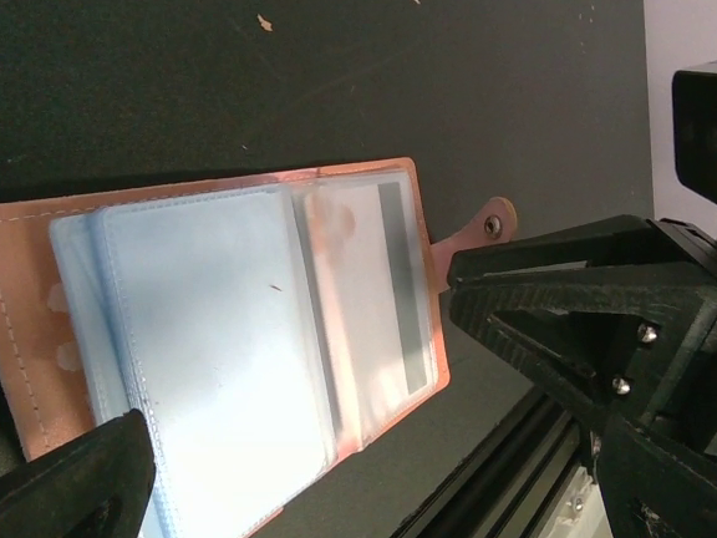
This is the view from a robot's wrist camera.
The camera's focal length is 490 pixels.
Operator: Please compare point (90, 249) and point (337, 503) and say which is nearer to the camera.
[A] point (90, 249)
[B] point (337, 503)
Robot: A
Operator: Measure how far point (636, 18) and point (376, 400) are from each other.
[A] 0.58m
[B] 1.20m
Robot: A
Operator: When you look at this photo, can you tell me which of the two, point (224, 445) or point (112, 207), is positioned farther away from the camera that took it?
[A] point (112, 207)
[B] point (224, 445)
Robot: B
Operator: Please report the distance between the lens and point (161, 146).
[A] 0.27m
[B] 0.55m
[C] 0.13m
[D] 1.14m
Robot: C
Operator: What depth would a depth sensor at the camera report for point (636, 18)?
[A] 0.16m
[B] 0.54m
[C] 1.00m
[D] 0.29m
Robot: B
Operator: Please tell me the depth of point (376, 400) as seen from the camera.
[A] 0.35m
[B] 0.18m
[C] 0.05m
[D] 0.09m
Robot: B
